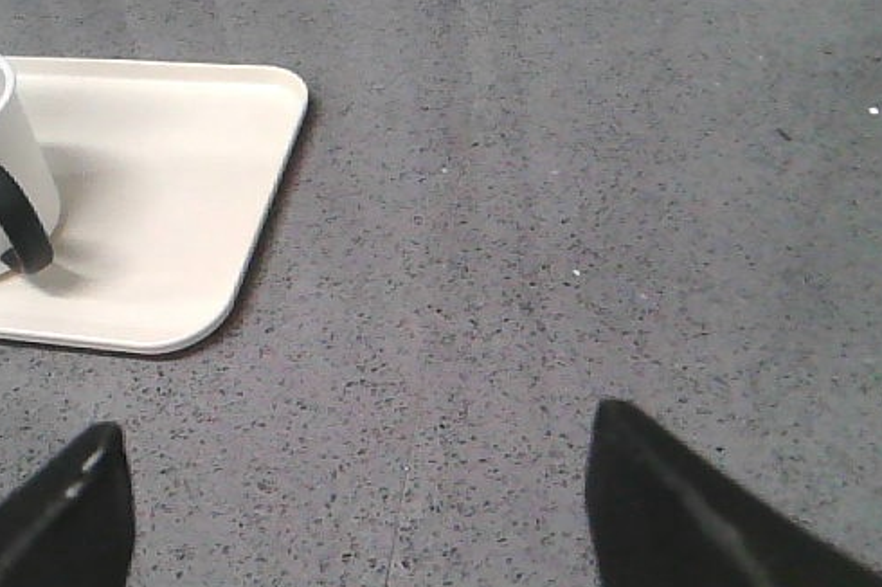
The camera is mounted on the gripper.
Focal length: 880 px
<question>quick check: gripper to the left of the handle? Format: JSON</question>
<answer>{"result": false}</answer>
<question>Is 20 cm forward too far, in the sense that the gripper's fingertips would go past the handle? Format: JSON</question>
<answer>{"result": false}</answer>
